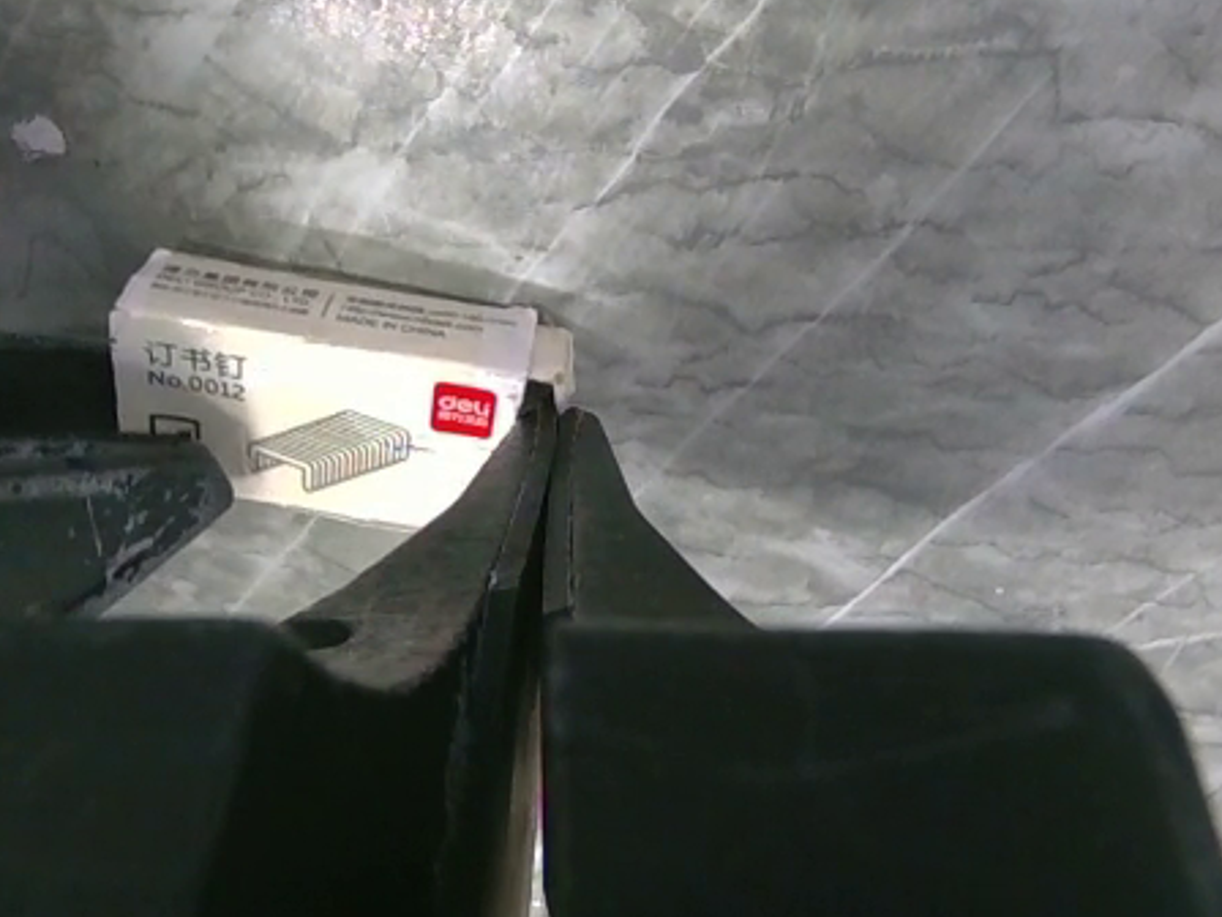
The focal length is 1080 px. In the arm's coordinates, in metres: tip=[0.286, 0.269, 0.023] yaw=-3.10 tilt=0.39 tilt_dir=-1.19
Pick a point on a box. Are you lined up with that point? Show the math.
Box: at (342, 399)
Going straight down, the gripper lands at: (568, 393)
Error right in the image ≈ -0.027 m
Error up in the image ≈ 0.008 m
Image right, in the arm's axes = (cos(yaw), sin(yaw)) = (cos(-3.10), sin(-3.10)) = (-0.999, -0.042)
Image up, in the arm's axes = (-sin(yaw), cos(yaw)) = (0.042, -0.999)
Move = error right * image right + error up * image up = -0.027 * (-0.999, -0.042) + 0.008 * (0.042, -0.999) = (0.027, -0.007) m
Target = tip + move = (0.286, 0.269) + (0.027, -0.007) = (0.313, 0.262) m
Distance to move = sqrt(0.027^2 + (-0.007)^2) = 0.028 m
Lined up (within 0.02 m)? 0.028 >= 0.02, so no
